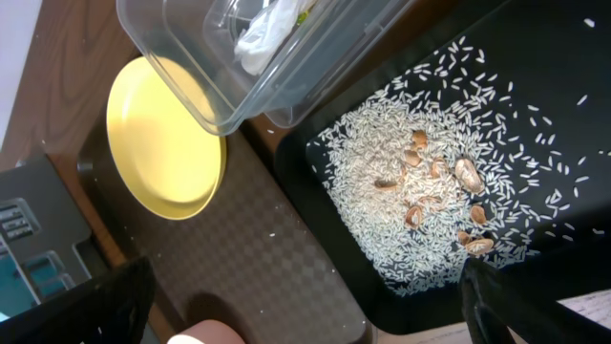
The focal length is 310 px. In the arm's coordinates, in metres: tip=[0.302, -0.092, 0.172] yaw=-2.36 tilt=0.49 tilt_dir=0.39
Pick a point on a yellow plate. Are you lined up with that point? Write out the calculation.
Yellow plate: at (168, 156)
Spot straight below the gripper: (401, 165)
Offset right in the image ≈ -0.271 m
Offset up in the image ≈ -0.020 m (measured in the arm's xy plane; from this camera angle, the point appears above the landing spot)
Image right, in the arm's axes = (cos(yaw), sin(yaw)) = (cos(-2.36), sin(-2.36)) = (-0.710, -0.704)
Image up, in the arm's axes = (-sin(yaw), cos(yaw)) = (0.704, -0.710)
Move = offset right · image right + offset up · image up = -0.271 · (-0.710, -0.704) + (-0.020) · (0.704, -0.710) = (0.178, 0.205) m
New position = tip + move = (0.302, -0.092) + (0.178, 0.205) = (0.480, 0.113) m
Distance to move = √(0.178² + 0.205²) = 0.271 m
Lined up (within 0.02 m)? 0.271 ≥ 0.02, so no
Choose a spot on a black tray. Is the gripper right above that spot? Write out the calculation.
Black tray: at (567, 272)
Spot straight below the gripper: (401, 165)
Offset right in the image ≈ 0.115 m
Offset up in the image ≈ -0.060 m
Image right, in the arm's axes = (cos(yaw), sin(yaw)) = (cos(-2.36), sin(-2.36)) = (-0.710, -0.704)
Image up, in the arm's axes = (-sin(yaw), cos(yaw)) = (0.704, -0.710)
Move = offset right · image right + offset up · image up = 0.115 · (-0.710, -0.704) + (-0.060) · (0.704, -0.710) = (-0.124, -0.038) m
New position = tip + move = (0.302, -0.092) + (-0.124, -0.038) = (0.178, -0.130) m
Distance to move = √((-0.124)² + (-0.038)²) = 0.130 m
Lined up (within 0.02 m)? 0.130 ≥ 0.02, so no
